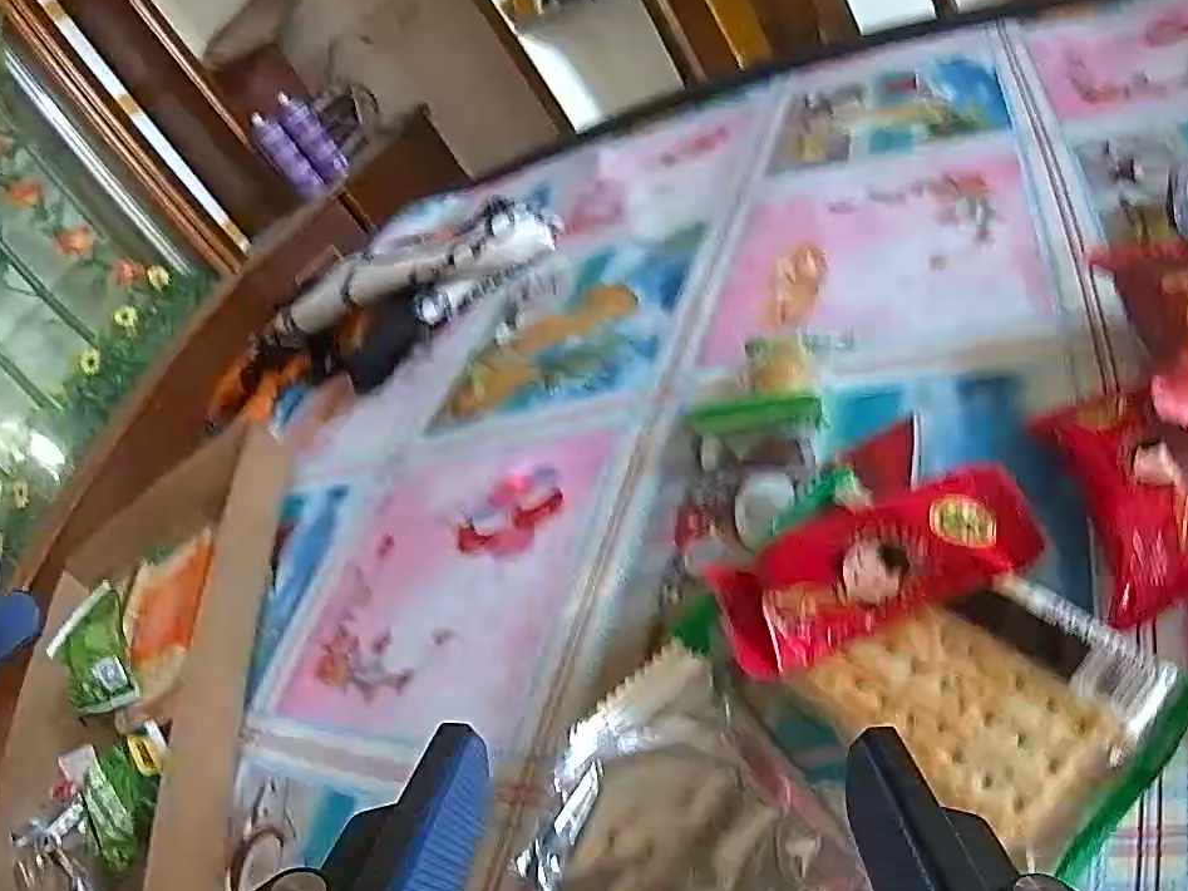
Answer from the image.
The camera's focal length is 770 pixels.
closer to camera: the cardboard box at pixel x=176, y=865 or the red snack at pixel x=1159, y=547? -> The red snack.
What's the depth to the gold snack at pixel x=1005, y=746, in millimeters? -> 127 mm.
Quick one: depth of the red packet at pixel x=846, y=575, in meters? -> 0.145 m.
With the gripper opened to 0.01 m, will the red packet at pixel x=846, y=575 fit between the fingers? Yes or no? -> No.
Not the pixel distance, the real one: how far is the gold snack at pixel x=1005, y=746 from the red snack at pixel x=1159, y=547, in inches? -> 2.2 in.
